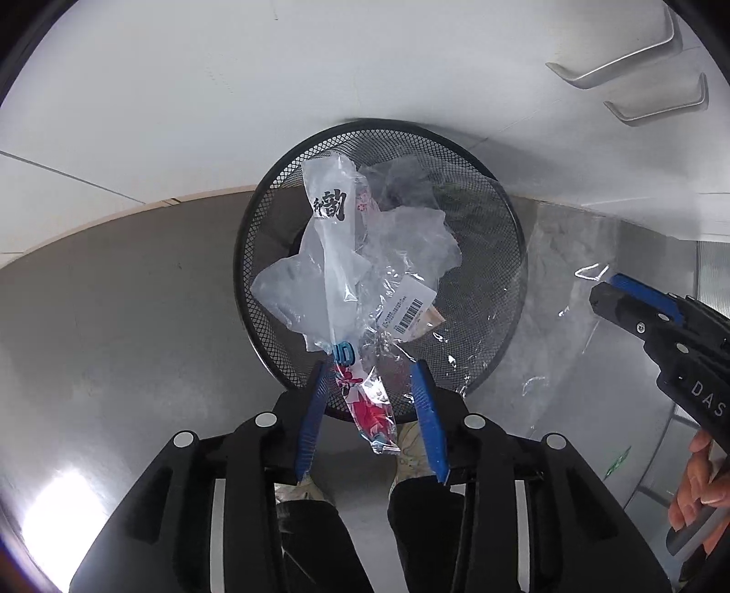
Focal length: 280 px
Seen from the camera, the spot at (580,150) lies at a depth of 5.2 in.
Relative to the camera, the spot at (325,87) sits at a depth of 3.9 in.
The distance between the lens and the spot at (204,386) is 17.3 in.
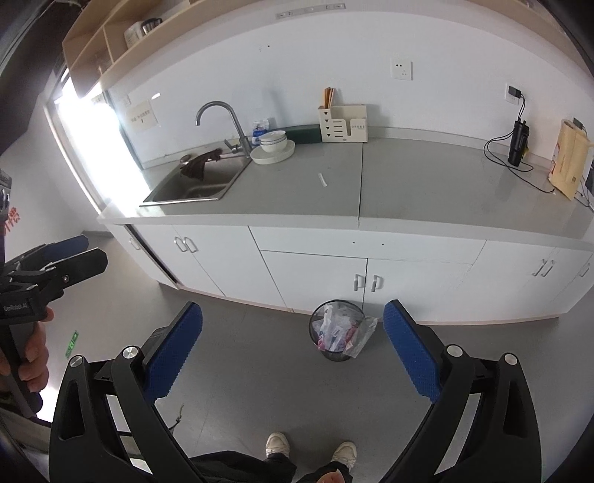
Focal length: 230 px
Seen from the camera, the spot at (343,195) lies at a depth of 26.2 in.
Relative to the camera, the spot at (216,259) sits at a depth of 39.7 in.
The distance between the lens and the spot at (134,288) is 64.6 in.
